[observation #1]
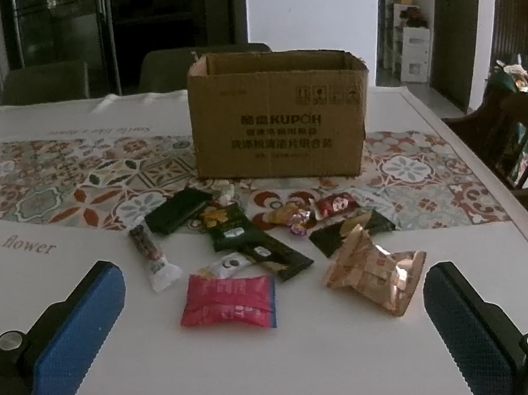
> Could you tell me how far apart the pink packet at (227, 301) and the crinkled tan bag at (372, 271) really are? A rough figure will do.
0.13 metres
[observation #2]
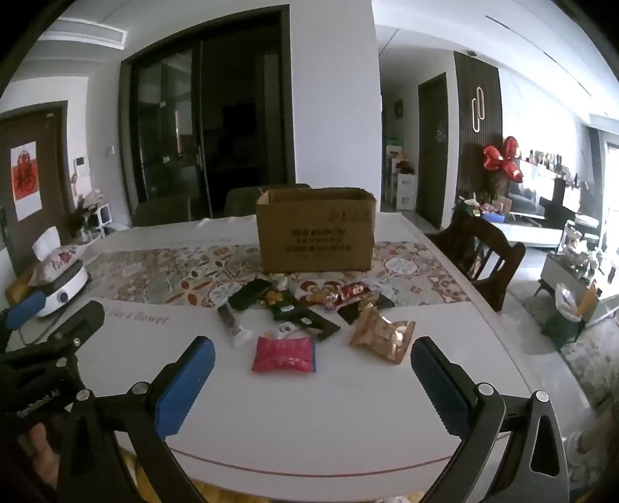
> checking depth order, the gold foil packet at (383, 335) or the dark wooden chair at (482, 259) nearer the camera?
The gold foil packet
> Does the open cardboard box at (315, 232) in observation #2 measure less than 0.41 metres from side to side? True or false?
True
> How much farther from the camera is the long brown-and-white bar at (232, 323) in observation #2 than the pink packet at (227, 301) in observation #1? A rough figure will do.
0.05 metres
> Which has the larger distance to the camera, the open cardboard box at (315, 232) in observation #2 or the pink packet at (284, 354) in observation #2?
The open cardboard box
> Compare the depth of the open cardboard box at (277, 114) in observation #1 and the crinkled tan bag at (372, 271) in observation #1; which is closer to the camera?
The crinkled tan bag
